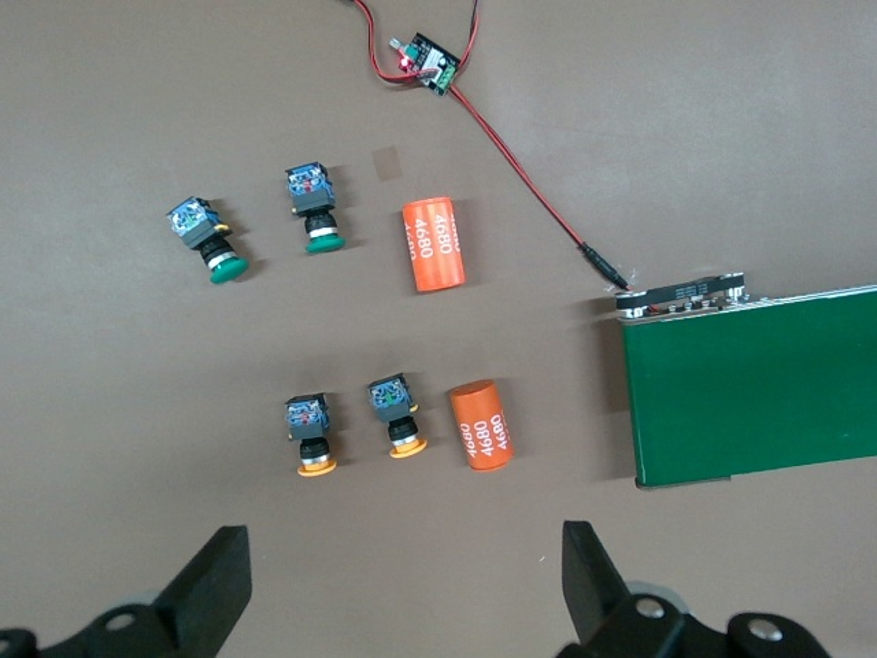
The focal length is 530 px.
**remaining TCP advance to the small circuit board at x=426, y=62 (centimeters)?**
34 cm in the pointing direction.

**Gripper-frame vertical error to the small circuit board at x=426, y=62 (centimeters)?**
It's 28 cm up.

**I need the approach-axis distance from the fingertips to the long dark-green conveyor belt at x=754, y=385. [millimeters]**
It's 293 mm.

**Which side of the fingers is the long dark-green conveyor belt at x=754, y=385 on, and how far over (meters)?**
0.28 m to the right or so.

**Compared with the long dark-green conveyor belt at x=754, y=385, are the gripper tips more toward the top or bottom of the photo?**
The gripper tips are closer to the bottom edge than the long dark-green conveyor belt at x=754, y=385.

